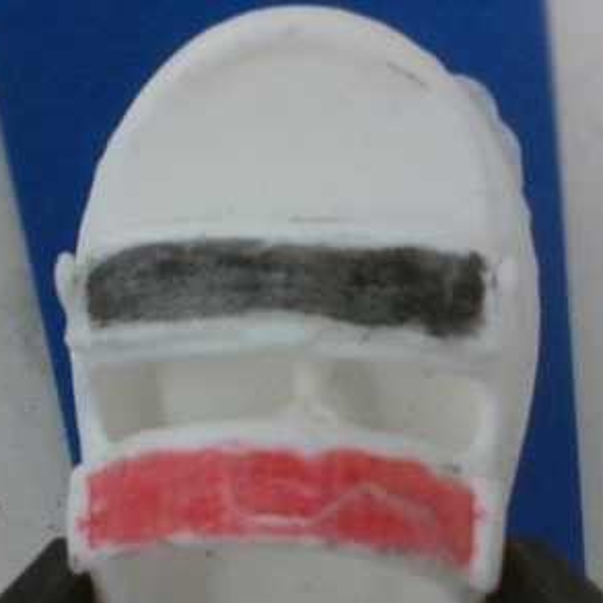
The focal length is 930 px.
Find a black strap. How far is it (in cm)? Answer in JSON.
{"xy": [287, 287], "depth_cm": 9.4}
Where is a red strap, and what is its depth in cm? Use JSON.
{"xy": [280, 501], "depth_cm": 8.9}
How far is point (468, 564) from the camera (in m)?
0.097
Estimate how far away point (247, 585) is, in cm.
9.3
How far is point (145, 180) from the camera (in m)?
0.101
